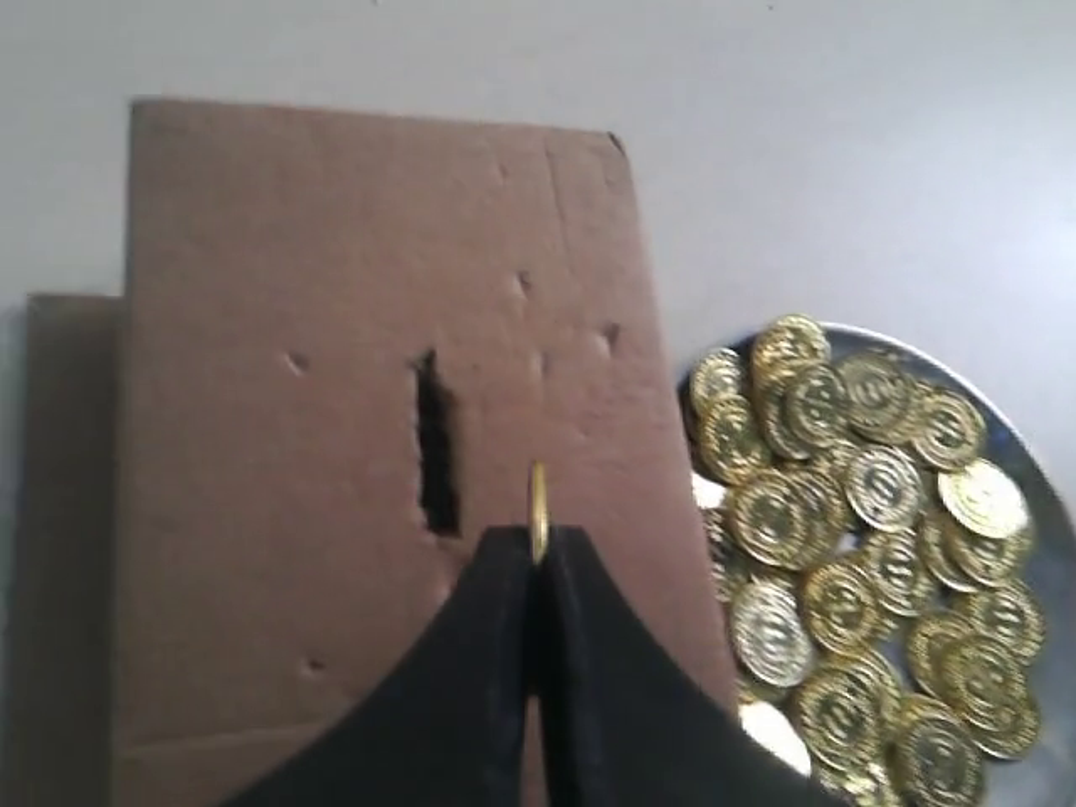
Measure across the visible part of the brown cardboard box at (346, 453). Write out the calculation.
Physical size ≈ 13.2 cm
Opposite edges: (120, 453), (686, 453)
Size in pixels = 686 - 120 = 566 px
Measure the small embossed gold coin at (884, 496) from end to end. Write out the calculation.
Physical size ≈ 3.4 cm
Opposite edges: (884, 448), (884, 530)
Size in pixels = 530 - 448 = 82 px
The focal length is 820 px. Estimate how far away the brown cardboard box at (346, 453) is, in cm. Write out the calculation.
Depth = focal length · physical size / size in pixels = 820 · 13.2 / 566 = 19.1 cm
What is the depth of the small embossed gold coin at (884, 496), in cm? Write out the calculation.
Depth = focal length · physical size / size in pixels = 820 · 3.4 / 82 = 34.0 cm
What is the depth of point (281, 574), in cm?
17.9
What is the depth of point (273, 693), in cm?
17.2
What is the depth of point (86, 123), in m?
0.318
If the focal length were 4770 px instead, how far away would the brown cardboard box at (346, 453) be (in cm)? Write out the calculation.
Depth = focal length · physical size / size in pixels = 4770 · 13.2 / 566 = 111.2 cm
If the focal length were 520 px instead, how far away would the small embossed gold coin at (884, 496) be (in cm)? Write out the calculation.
Depth = focal length · physical size / size in pixels = 520 · 3.4 / 82 = 21.6 cm
